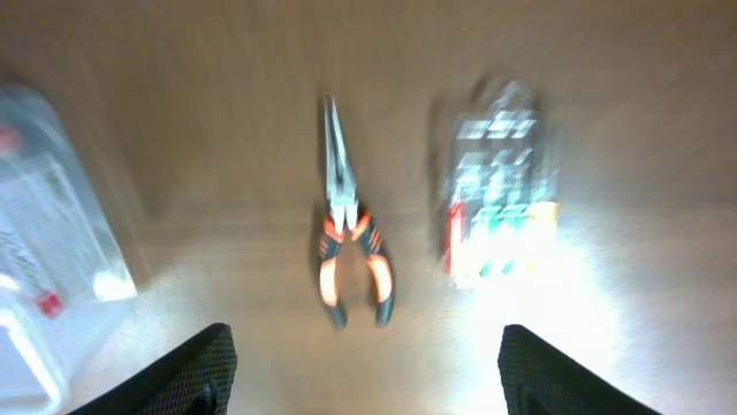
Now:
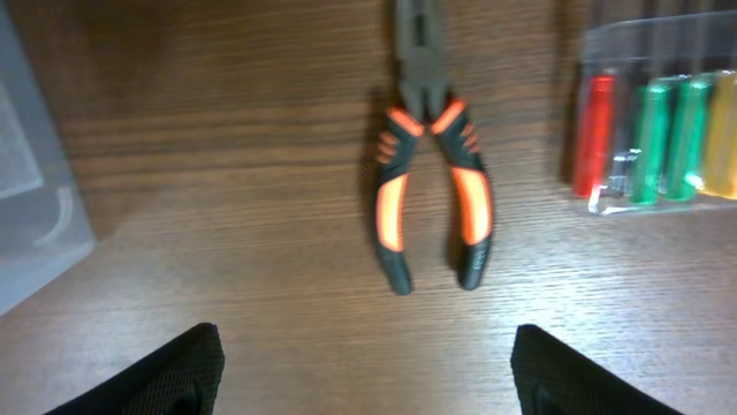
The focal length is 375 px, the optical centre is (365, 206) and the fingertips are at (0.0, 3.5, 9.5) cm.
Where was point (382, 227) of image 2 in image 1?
[325, 291]
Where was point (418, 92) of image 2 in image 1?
[340, 212]
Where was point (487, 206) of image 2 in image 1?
[390, 280]
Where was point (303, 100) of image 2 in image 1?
[271, 212]
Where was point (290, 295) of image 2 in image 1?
[268, 327]
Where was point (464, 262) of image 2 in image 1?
[378, 312]
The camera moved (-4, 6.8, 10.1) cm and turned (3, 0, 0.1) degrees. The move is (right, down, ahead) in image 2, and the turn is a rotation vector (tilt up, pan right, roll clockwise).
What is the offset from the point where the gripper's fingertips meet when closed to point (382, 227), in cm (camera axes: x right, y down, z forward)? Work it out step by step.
Same point in image 1: (325, 291)
Lens distortion: small
Corrected for the turn = (325, 291) rotated by (-3, 0, -0.1) degrees = (325, 312)
Shift in y = 312 - 227 = 85 px
Pixels from centre = 312 - 206 = 106 px
Depth = (focal length * move down - pixels from centre * move ahead) / shift = (375 * 6.8 - 106 * 10.1) / 85 = (2550 - 1070.6) / 85 = 1479.4 / 85 = 17.4 cm
Right of the camera = (x - centre x) * depth / focal length = (382 - 365) * 17.4 / 375 = 0.8 cm
Down from the camera = (y - centre y) * depth / focal length = (227 - 206) * 17.4 / 375 = 1.0 cm
Offset = (right, down, depth) - fingertips = (0.8, 1.0, 17.4) - (0.0, 3.5, 9.5) = (0.8, -2.5, 7.9) cm
Would closing now pinch that exact spot? no
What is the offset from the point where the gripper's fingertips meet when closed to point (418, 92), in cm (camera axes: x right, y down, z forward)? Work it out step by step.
Same point in image 1: (340, 212)
Lens distortion: small
Corrected for the turn = (340, 212) rotated by (-3, 0, -0.1) degrees = (340, 232)
Shift in y = 232 - 92 = 140 px
Pixels from centre = 232 - 206 = 26 px
Depth = (focal length * move down - pixels from centre * move ahead) / shift = (375 * 6.8 - 26 * 10.1) / 140 = (2550 - 262.6) / 140 = 2287.4 / 140 = 16.3 cm
Right of the camera = (x - centre x) * depth / focal length = (418 - 365) * 16.3 / 375 = 2.3 cm
Down from the camera = (y - centre y) * depth / focal length = (92 - 206) * 16.3 / 375 = -5.0 cm
Offset = (right, down, depth) - fingertips = (2.3, -5.0, 16.3) - (0.0, 3.5, 9.5) = (2.3, -8.5, 6.8) cm
Would closing now pinch that exact spot? no
